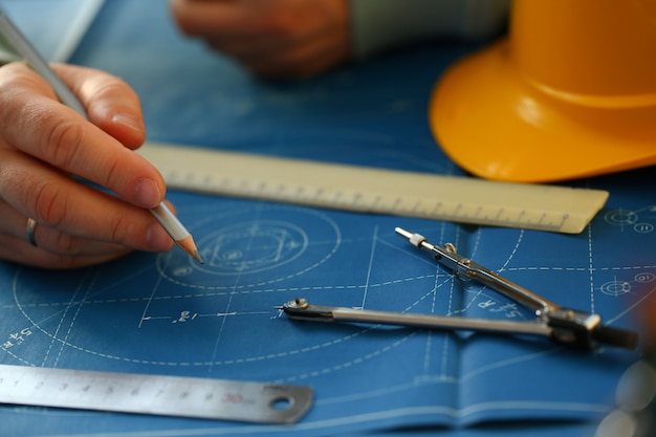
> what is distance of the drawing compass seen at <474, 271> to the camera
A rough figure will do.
52 cm.
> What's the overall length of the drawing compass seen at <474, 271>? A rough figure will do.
16 cm.
